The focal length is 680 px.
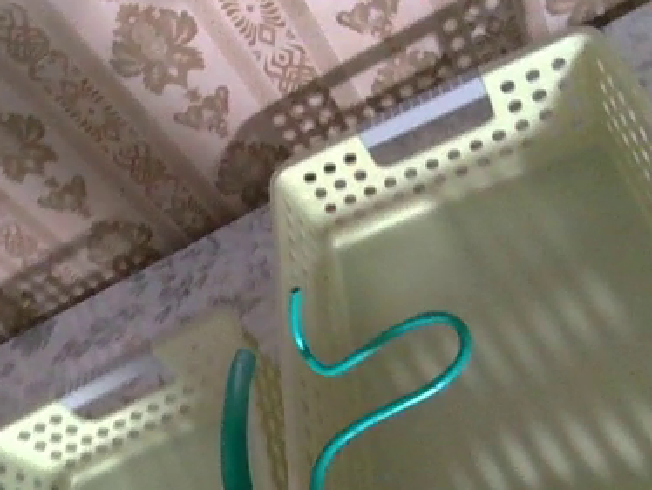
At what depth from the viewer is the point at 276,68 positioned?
0.51 m

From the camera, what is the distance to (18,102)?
48.4cm

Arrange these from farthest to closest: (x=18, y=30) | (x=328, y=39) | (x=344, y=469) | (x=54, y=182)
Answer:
(x=54, y=182) > (x=328, y=39) > (x=18, y=30) > (x=344, y=469)

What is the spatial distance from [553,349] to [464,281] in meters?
0.07

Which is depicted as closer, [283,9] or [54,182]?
[283,9]

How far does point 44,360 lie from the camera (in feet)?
1.94

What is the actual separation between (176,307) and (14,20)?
244 millimetres

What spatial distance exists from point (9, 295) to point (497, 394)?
460 mm

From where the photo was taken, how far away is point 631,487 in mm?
328

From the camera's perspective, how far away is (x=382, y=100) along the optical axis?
1.791 ft

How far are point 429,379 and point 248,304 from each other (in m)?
0.17

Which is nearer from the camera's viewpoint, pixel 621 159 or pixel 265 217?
pixel 621 159

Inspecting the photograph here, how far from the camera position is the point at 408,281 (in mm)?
455

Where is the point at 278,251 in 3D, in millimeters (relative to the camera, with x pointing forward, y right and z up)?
(406, -29, -4)

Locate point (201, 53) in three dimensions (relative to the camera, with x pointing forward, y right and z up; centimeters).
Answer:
(48.9, -9.0, 13.7)

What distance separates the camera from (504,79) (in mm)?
414

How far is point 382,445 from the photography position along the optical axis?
15.52 inches

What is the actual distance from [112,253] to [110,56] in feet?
0.64

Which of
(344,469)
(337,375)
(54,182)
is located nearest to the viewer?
(344,469)

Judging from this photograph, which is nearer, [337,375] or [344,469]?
[344,469]

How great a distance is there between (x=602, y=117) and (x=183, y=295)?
32.8 centimetres

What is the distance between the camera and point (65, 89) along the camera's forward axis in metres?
0.48

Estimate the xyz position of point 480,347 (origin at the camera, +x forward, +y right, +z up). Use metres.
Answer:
(0.404, 0.088, -0.060)
